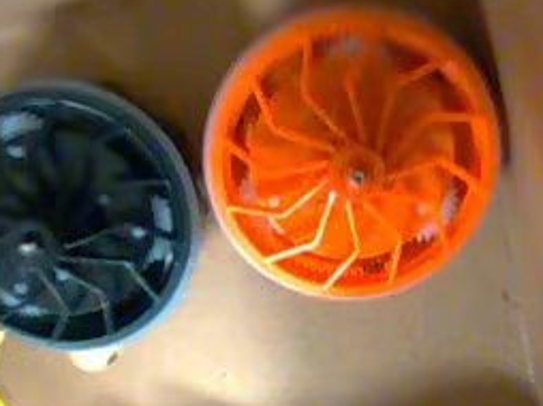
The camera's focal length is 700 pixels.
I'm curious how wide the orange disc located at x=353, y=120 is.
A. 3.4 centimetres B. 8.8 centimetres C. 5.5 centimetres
C.
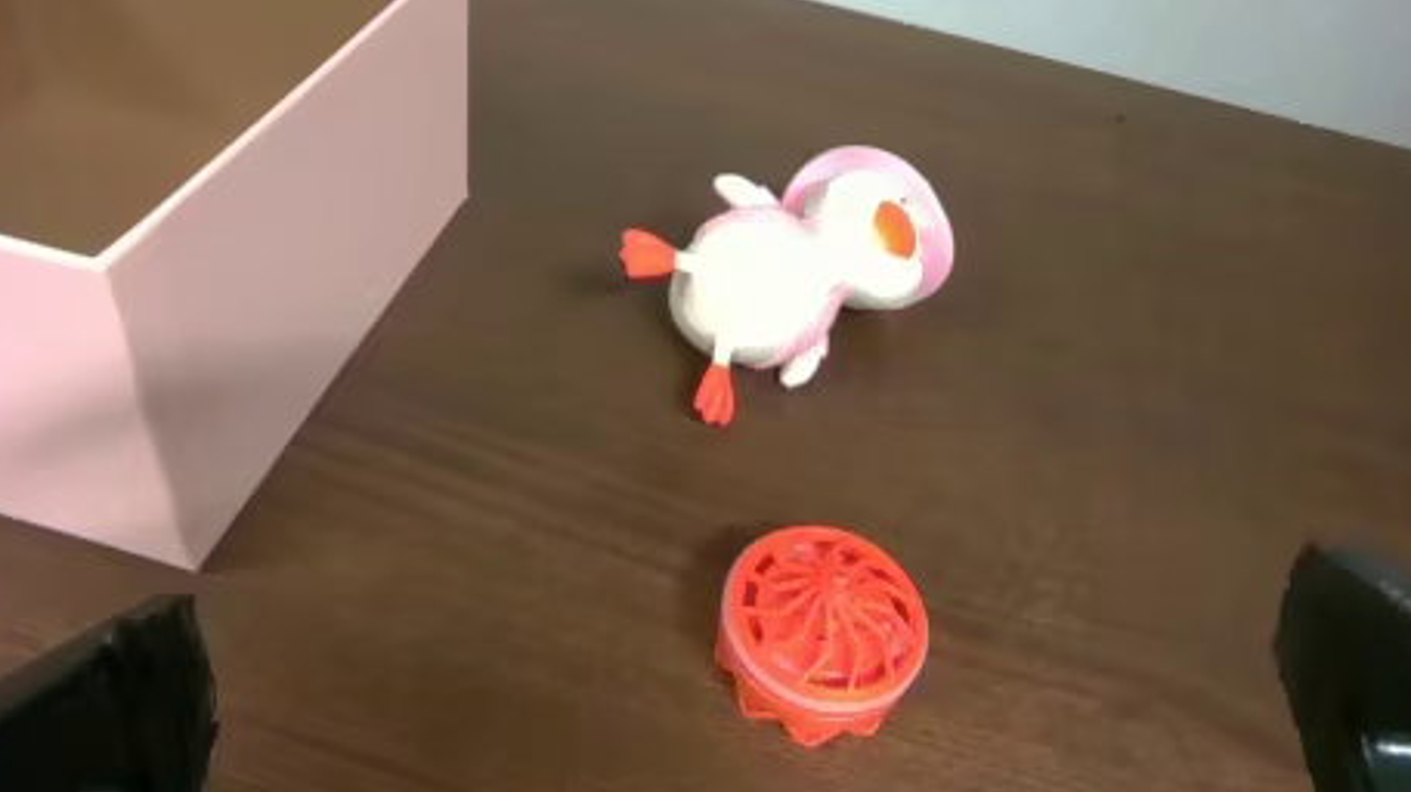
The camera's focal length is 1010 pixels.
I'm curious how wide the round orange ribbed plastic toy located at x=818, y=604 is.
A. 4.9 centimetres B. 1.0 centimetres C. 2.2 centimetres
A.
